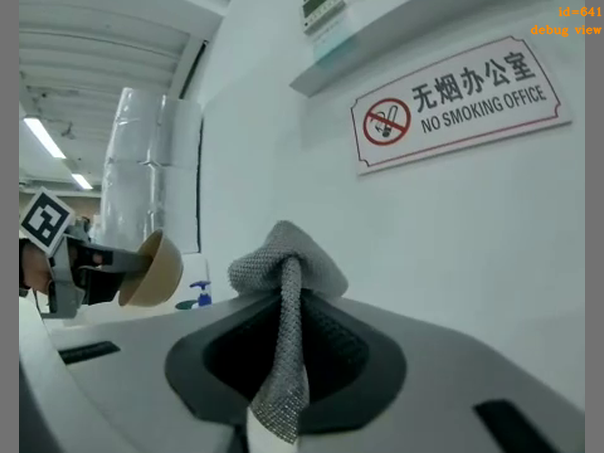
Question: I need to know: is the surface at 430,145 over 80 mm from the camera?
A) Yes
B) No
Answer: A) Yes

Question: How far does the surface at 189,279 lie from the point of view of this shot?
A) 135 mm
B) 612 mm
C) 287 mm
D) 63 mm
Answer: B) 612 mm

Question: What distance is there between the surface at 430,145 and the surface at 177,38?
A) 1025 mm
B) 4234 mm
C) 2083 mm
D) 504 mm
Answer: C) 2083 mm

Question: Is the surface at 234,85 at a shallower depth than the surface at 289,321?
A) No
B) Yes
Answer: A) No

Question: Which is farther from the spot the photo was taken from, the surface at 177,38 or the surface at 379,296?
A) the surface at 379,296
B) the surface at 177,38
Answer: B) the surface at 177,38

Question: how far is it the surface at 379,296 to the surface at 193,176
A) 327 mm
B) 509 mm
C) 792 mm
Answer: C) 792 mm

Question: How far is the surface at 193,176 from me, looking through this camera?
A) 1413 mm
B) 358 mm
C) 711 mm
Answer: C) 711 mm

